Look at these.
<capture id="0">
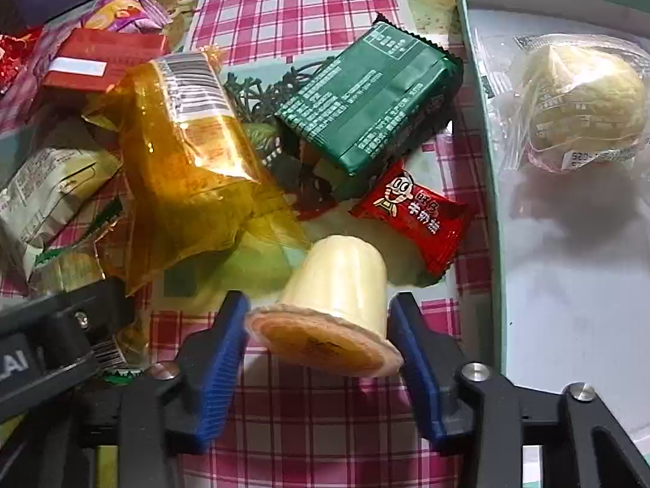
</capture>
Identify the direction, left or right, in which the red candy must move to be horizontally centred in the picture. Left.
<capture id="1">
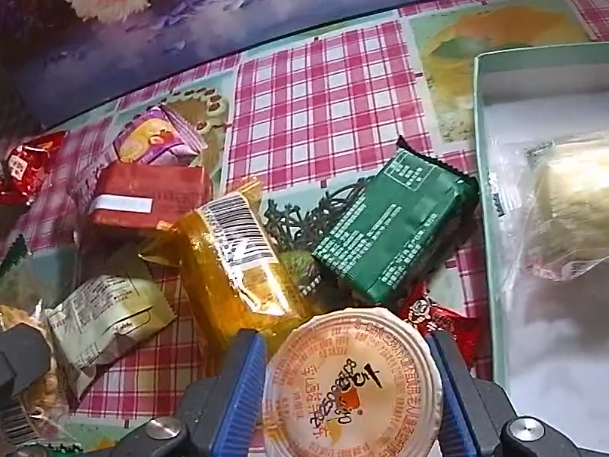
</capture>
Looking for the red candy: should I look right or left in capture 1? Left.
